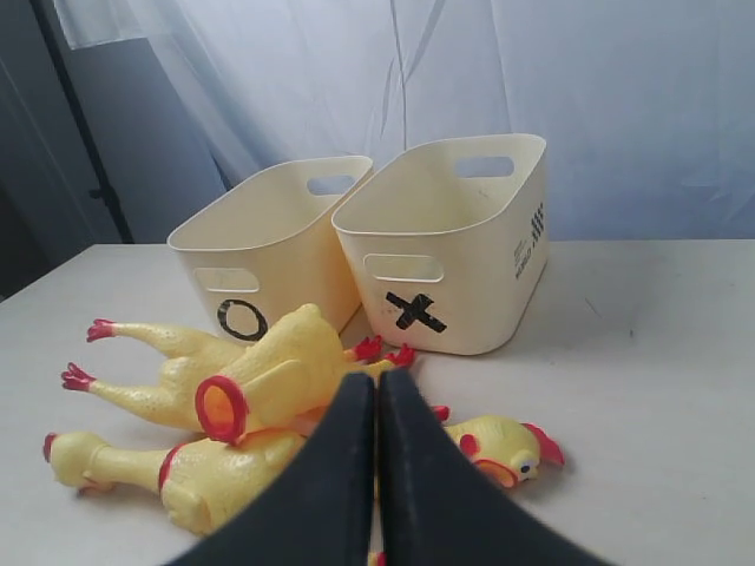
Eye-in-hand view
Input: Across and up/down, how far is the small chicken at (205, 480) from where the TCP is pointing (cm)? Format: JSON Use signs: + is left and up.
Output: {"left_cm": 11.9, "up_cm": -22.4}
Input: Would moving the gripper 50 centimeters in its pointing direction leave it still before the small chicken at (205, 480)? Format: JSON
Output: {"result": false}
